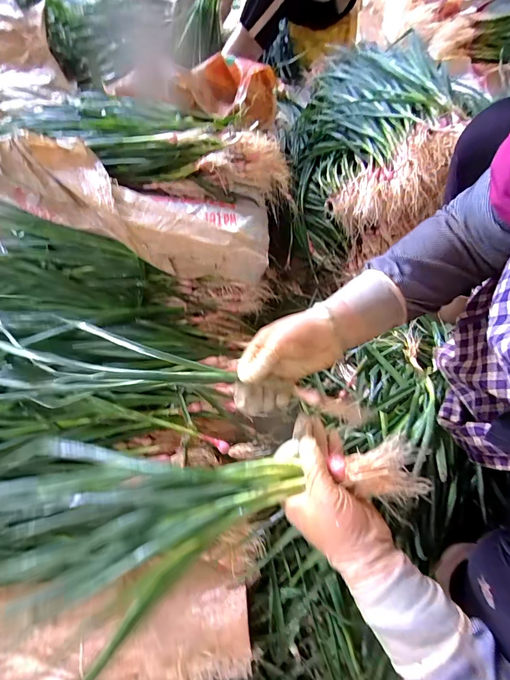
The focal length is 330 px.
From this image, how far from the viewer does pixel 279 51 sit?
1444mm

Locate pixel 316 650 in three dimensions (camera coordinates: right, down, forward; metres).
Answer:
(0.085, 0.427, 0.456)

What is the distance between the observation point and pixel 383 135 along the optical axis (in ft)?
2.171

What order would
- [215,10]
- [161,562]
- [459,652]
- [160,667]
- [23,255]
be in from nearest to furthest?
[459,652], [161,562], [160,667], [23,255], [215,10]

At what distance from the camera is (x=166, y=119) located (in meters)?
0.675

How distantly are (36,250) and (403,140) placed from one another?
682 millimetres

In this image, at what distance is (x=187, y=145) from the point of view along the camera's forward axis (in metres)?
0.603

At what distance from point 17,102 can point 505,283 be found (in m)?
1.675

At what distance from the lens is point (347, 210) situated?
0.705 m

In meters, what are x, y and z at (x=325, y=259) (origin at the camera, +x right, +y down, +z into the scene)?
(0.170, -0.194, 0.802)

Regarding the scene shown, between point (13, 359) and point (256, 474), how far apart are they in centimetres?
36.4

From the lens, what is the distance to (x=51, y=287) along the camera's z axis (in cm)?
52.4

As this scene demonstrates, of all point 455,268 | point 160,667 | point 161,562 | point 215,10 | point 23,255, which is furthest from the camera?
point 215,10

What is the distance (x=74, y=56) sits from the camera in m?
1.357

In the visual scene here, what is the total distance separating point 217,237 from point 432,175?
40.0cm

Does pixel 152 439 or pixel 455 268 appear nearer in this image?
pixel 455 268

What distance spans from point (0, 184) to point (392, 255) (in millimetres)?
625

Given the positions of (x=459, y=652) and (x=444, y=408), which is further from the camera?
(x=444, y=408)

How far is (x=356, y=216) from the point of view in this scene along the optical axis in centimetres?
68.2

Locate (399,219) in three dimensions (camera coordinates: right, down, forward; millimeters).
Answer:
(294, -245, 676)

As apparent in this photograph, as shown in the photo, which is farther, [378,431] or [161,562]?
[378,431]

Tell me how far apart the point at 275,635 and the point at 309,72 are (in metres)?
1.877

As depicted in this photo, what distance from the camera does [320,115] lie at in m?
0.848
